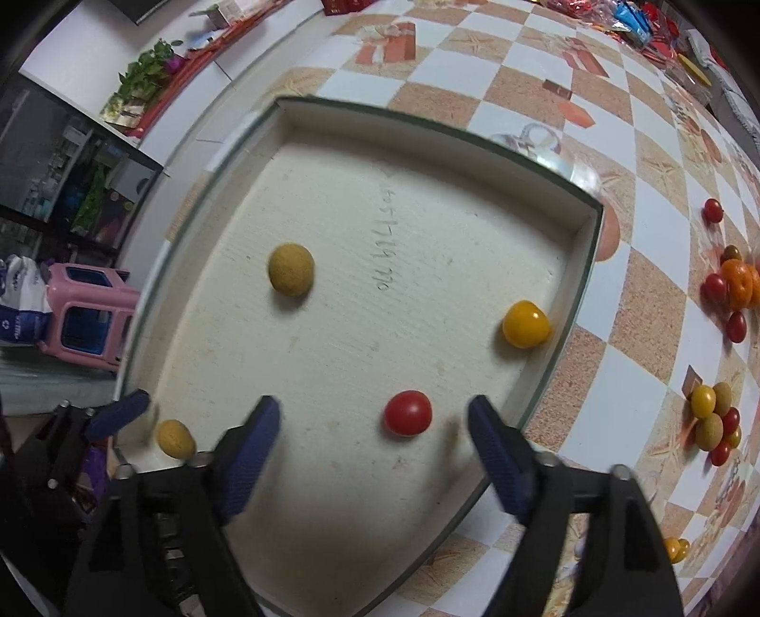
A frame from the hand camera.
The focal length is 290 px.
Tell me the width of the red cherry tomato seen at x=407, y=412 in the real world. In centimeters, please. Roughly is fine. For the red cherry tomato seen at x=407, y=412, the width is 2 centimetres.
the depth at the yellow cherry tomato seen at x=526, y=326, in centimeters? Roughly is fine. Relative to the camera, the yellow cherry tomato seen at x=526, y=326 sits at a depth of 12 centimetres.
